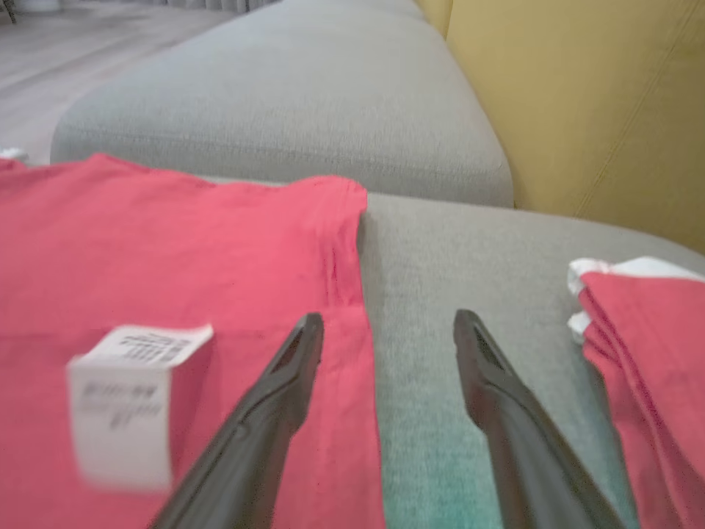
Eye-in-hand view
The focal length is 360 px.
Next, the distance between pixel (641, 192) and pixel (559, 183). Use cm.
8.5

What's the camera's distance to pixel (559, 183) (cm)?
41.9

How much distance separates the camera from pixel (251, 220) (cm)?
21.5

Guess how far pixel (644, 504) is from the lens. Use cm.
9.6

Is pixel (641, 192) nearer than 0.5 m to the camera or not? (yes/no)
yes

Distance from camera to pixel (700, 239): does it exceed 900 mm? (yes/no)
no

